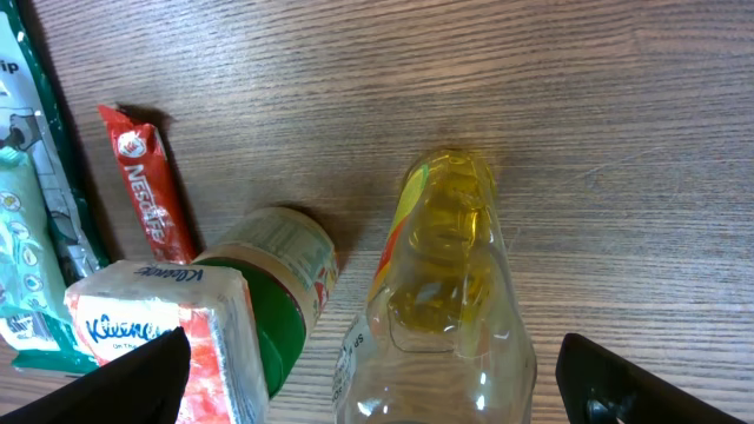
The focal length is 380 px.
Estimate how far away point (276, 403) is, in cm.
29.4
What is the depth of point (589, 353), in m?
0.08
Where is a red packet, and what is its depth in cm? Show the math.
Position in the image: (134, 137)
Opposite edges: (127, 190), (171, 174)
Apparent size = sqrt((171 - 127)^2 + (190 - 174)^2) = 47 px
Physical size: about 2.8 cm
Distance = focal length * physical size / apparent size = 380 * 2.8 / 47 = 22.6 cm
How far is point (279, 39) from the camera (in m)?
0.18
